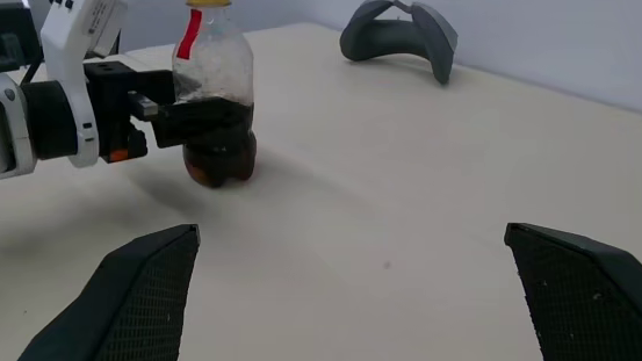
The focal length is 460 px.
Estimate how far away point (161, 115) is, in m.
0.314
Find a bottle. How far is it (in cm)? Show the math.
Position in the image: (214, 58)
Edges: (174, 80), (252, 77)
Size in the image = sqrt((252 - 174)**2 + (80 - 77)**2) = 78 px
Actual size ~ 5.7 cm
Distance = focal length * actual size / size in the image = 460 * 5.7 / 78 = 33.6 cm
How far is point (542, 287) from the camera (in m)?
0.089
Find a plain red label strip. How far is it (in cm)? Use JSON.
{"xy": [193, 29], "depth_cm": 31.8}
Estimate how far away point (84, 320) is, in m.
0.062
